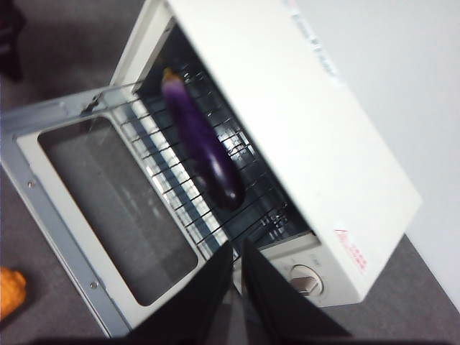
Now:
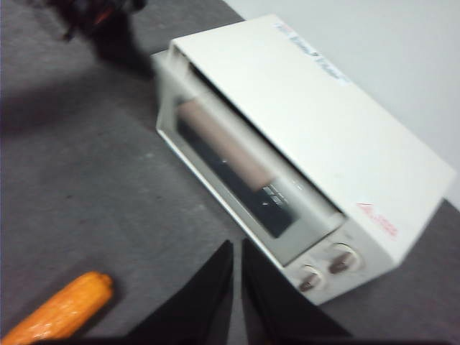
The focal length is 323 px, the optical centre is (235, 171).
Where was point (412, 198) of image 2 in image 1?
[384, 226]
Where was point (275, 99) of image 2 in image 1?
[265, 90]
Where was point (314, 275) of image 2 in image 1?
hidden
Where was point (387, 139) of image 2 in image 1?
[368, 156]
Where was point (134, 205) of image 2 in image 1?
[67, 181]
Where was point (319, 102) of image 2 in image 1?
[309, 102]
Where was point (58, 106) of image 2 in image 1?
out of view
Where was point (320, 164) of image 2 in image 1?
[304, 179]
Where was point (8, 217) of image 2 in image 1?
out of view
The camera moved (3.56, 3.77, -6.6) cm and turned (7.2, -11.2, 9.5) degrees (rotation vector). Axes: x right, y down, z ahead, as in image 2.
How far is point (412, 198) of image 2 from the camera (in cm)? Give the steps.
Match in image 1: (384, 226)
Lens distortion: small
Corrected for the turn = (384, 226) rotated by (-7.2, 11.2, -9.5) degrees = (487, 243)
Parallax in x = 487 - 412 = 75 px
Pixels from centre = 487 - 235 = 252 px
Depth = (focal length * move right - pixels from centre * move ahead) / parallax = (323 * 3.56 - 252 * (-6.6)) / 75 = (1149.88 - (-1663.2)) / 75 = 2813.08 / 75 = 37.5 cm
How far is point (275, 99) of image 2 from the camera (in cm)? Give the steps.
Match in image 1: (265, 90)
Lens distortion: small
Corrected for the turn = (265, 90) rotated by (-7.2, 11.2, -9.5) degrees = (318, 121)
Parallax in x = 318 - 275 = 43 px
Pixels from centre = 318 - 235 = 83 px
Depth = (focal length * move right - pixels from centre * move ahead) / parallax = (323 * 3.56 - 83 * (-6.6)) / 43 = (1149.88 - (-547.8)) / 43 = 1697.68 / 43 = 39.5 cm
